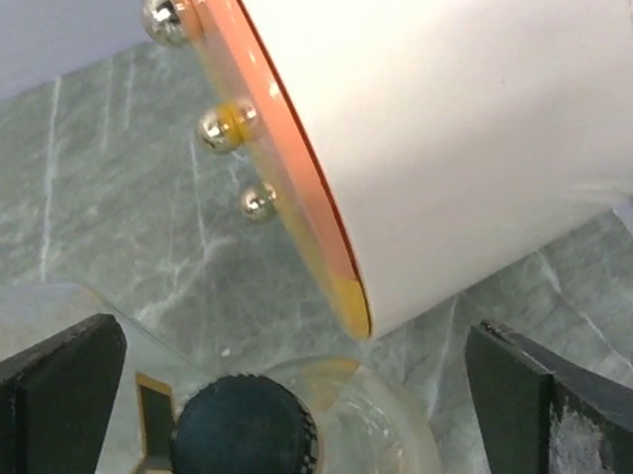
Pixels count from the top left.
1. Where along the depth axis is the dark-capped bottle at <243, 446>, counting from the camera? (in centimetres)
Roughly 11.6 cm from the viewpoint.
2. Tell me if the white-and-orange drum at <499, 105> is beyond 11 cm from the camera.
Yep.
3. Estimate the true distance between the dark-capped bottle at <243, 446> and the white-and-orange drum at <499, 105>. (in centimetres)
My estimate is 12.6 cm.
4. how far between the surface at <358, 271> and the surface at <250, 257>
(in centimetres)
roughly 21.3 cm
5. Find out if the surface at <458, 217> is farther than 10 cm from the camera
Yep.
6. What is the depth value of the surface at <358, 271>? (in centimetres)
Looks like 20.5 cm.
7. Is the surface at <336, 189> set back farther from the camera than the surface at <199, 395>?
Yep.
